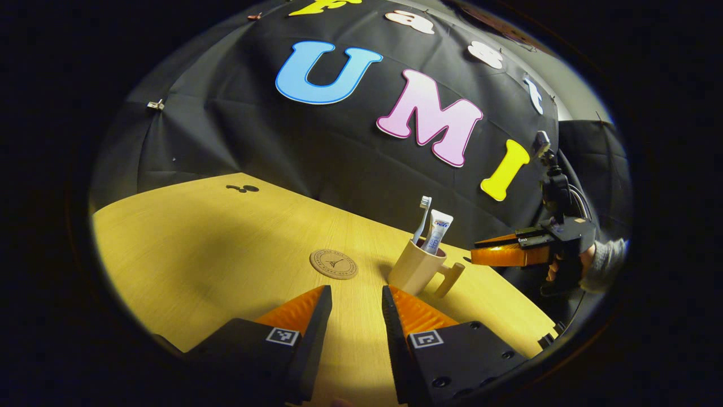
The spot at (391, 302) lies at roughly 11.4 centimetres from the camera.
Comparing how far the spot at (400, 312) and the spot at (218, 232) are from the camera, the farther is the spot at (218, 232).
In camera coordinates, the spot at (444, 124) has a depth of 51.1 centimetres.
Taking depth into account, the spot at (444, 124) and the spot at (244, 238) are 67.1 centimetres apart.
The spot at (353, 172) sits 59.2 centimetres from the camera.
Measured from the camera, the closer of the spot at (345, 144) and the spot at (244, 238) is the spot at (244, 238).
